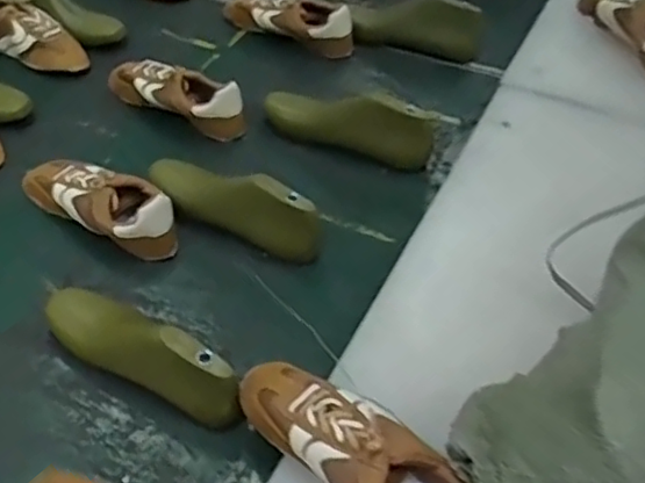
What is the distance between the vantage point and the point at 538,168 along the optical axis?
943mm

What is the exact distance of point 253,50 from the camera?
45.56 inches

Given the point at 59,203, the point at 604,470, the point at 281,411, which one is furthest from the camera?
the point at 59,203

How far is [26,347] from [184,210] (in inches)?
9.94

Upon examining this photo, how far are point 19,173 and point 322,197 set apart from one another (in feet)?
1.337

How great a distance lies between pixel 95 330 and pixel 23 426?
12.2 cm

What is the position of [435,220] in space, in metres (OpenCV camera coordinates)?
(0.129, -0.025, 0.898)

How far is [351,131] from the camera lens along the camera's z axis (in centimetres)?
95.8

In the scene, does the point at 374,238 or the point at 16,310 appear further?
the point at 374,238

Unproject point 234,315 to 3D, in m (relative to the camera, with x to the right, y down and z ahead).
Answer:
(-0.101, 0.083, 0.781)

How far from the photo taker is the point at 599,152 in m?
0.987

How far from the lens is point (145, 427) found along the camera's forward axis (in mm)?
661

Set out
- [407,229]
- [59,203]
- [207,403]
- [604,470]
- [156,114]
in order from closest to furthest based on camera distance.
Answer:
1. [604,470]
2. [207,403]
3. [59,203]
4. [407,229]
5. [156,114]

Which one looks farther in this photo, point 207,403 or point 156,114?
point 156,114

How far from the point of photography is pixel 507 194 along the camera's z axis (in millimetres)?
912

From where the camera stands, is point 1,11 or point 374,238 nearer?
point 374,238

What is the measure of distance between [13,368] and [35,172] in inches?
11.16

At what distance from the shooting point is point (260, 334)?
75.9cm

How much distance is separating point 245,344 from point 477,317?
0.242 meters

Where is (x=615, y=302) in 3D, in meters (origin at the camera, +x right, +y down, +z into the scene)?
(0.221, 0.049, 0.606)

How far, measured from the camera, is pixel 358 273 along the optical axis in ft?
2.781

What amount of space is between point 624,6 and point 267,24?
0.513 metres

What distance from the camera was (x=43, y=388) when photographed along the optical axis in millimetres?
674
